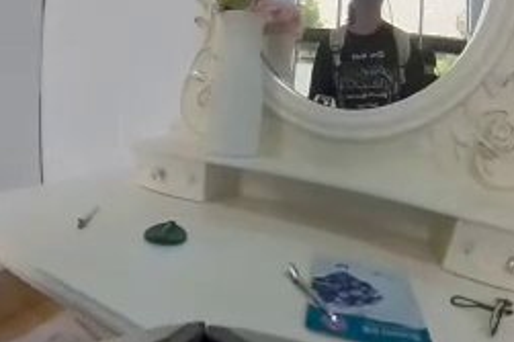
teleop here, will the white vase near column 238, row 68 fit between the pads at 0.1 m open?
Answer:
yep
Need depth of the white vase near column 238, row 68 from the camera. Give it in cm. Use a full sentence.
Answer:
From the lens, the white vase near column 238, row 68 is about 47.4 cm away.
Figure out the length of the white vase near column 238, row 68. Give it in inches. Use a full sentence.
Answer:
Measured along its longest side, the white vase near column 238, row 68 is about 9.0 in.
